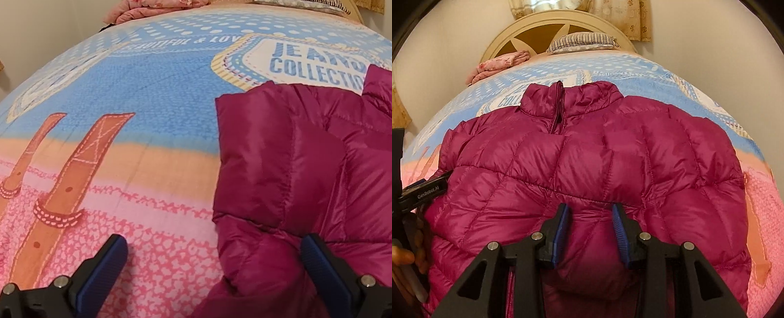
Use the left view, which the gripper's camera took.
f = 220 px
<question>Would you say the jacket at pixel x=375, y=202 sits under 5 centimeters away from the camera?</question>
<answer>no</answer>
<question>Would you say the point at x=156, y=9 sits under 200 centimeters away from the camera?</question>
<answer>yes</answer>
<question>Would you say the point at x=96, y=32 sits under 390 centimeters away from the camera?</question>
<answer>yes</answer>
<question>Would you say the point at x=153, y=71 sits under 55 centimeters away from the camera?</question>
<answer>yes</answer>
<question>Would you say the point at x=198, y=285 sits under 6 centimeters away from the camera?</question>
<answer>no</answer>
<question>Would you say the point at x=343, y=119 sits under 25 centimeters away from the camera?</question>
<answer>yes</answer>
